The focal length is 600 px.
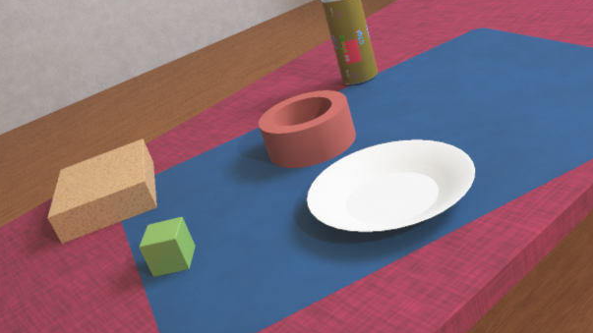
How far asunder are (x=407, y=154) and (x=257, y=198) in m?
0.173

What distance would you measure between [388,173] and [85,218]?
0.368 meters

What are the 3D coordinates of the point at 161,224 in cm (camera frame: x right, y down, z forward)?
(-14.0, 6.0, 61.4)

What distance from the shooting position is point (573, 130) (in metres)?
0.631

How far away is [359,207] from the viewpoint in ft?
1.990

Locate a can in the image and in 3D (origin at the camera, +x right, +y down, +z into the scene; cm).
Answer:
(349, 35), at (7.4, -18.4, 85.9)

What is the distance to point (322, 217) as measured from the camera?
57.7 centimetres

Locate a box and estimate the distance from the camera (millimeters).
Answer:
(103, 192), 724 millimeters

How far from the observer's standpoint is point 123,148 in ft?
2.737

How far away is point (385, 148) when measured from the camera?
664 millimetres

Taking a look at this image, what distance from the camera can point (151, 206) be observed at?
0.735 m

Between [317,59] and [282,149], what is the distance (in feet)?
1.243

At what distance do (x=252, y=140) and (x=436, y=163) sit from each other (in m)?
0.292

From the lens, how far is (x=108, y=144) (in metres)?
2.839

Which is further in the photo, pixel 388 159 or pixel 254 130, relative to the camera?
pixel 254 130

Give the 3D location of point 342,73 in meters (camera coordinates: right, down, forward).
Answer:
(0.067, -0.138, 0.898)

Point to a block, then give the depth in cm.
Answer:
[167, 247], 58.7 cm

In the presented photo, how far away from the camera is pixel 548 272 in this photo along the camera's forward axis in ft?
4.413
